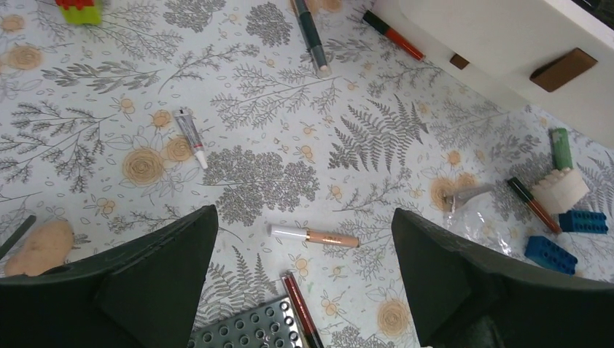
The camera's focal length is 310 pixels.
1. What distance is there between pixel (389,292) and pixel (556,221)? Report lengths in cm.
about 29.3 centimetres
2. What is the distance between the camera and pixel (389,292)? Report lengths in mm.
about 369 millimetres
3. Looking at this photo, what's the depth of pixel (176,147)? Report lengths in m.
about 0.340 metres
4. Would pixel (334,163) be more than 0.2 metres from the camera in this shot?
yep
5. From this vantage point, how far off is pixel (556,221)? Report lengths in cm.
about 45.6 centimetres
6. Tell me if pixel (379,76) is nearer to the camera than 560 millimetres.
yep
